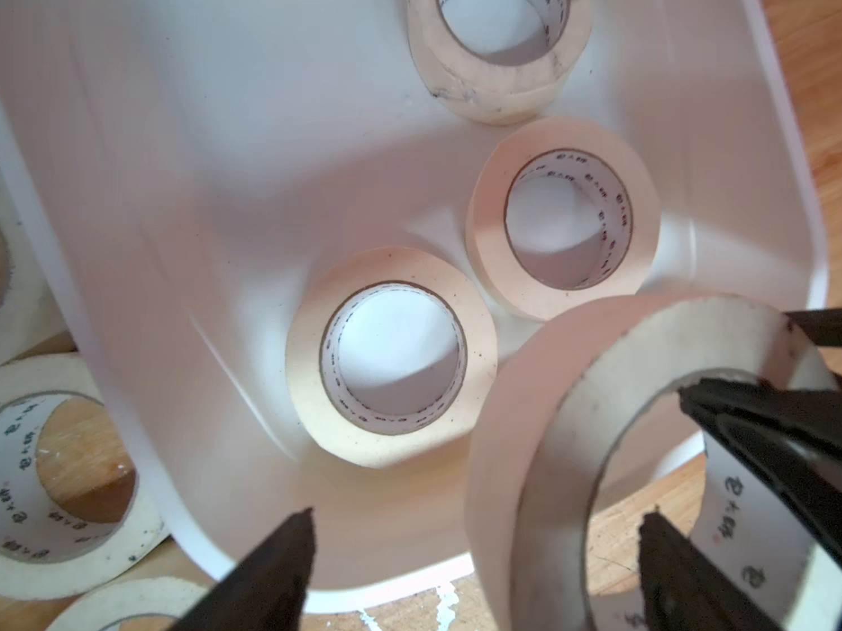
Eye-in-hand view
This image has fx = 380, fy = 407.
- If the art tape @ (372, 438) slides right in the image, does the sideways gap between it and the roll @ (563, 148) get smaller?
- yes
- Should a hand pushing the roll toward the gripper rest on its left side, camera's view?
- no
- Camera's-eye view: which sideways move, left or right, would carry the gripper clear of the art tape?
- right
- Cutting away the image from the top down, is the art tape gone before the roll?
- no
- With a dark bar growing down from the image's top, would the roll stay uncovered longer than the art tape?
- no
